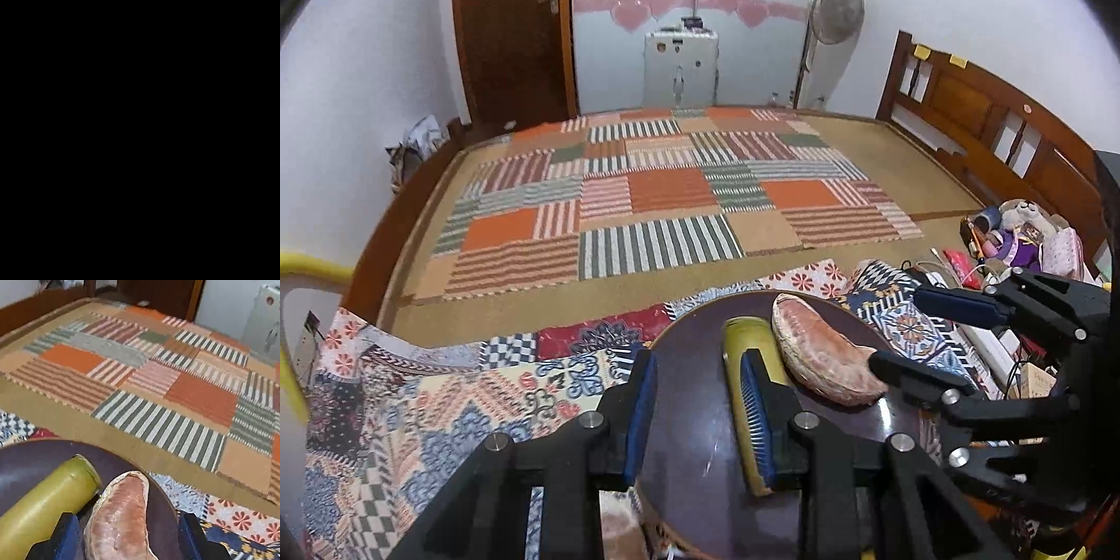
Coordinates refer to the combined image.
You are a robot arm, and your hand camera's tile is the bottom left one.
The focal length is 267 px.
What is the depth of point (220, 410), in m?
0.65
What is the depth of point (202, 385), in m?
0.71
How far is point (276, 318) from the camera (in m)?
1.17
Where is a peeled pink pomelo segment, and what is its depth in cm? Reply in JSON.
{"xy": [126, 545], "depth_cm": 16.8}
